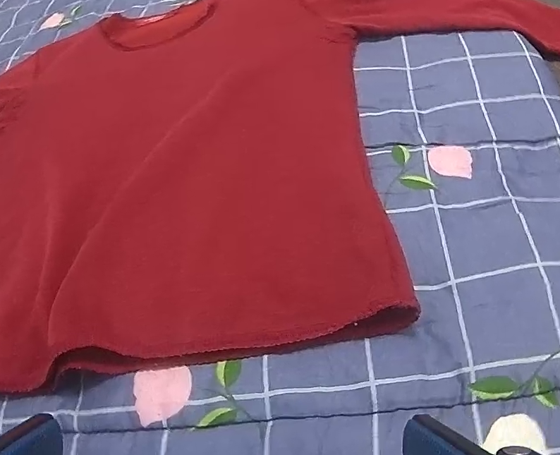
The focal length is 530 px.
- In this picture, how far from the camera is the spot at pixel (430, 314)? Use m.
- around 0.346 m
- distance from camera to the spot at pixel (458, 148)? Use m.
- around 0.444 m
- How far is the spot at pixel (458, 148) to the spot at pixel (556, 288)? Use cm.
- around 15.7 cm
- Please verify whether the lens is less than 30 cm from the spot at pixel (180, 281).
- no
